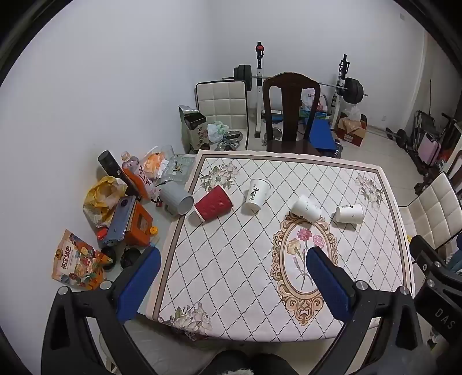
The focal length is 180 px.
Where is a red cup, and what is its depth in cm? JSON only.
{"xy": [213, 203], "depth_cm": 55.7}
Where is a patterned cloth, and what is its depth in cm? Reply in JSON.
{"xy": [231, 260], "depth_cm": 50.5}
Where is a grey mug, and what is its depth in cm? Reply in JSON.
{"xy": [176, 198], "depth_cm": 56.7}
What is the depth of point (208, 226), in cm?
58.1
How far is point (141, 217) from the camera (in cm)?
53.9
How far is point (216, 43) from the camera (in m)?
1.518
